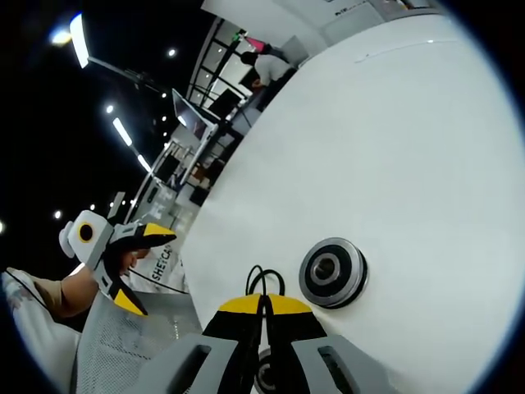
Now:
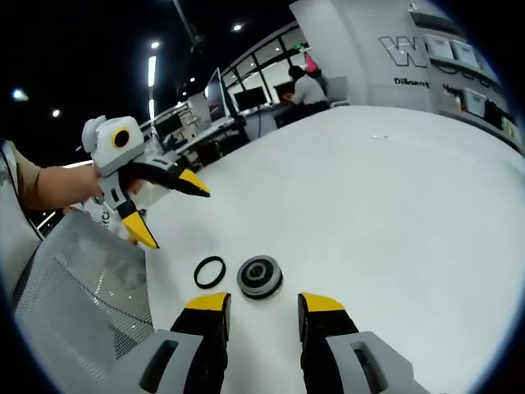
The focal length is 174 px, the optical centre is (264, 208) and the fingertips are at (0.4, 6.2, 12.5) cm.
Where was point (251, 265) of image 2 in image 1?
[314, 264]
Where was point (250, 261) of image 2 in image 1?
[308, 260]
